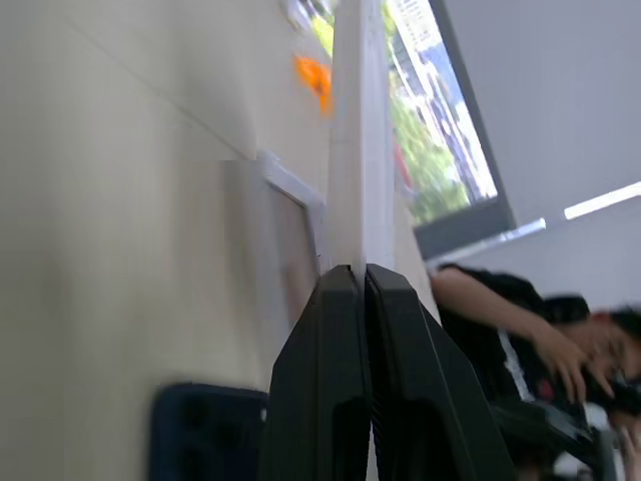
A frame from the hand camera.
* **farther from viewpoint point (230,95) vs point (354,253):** Point (230,95)
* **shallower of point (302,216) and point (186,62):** Point (186,62)
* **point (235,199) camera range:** 0.269 metres
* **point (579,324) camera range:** 0.941 metres
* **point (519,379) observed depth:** 0.945 metres
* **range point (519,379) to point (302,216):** 0.851 metres
